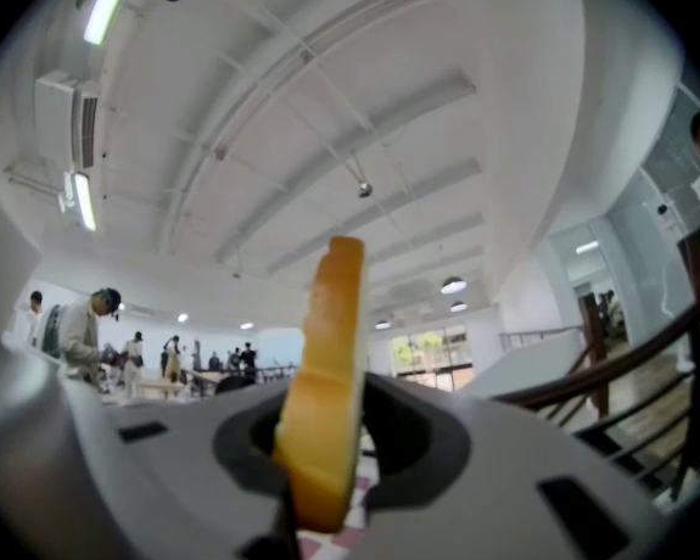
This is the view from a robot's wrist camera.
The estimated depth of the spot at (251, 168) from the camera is 2.14 m.
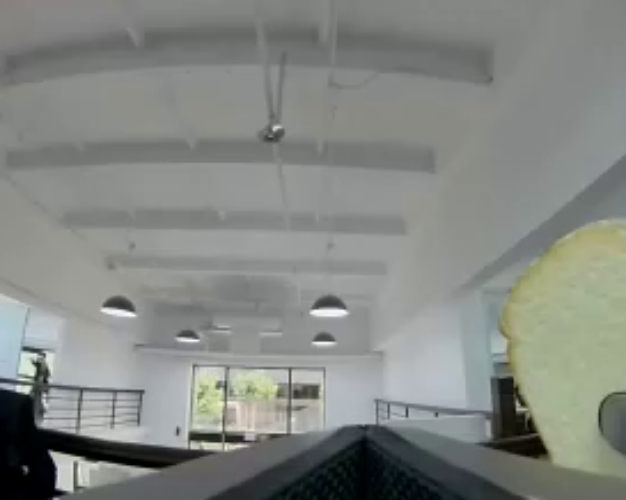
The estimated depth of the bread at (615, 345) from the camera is 0.11 m.
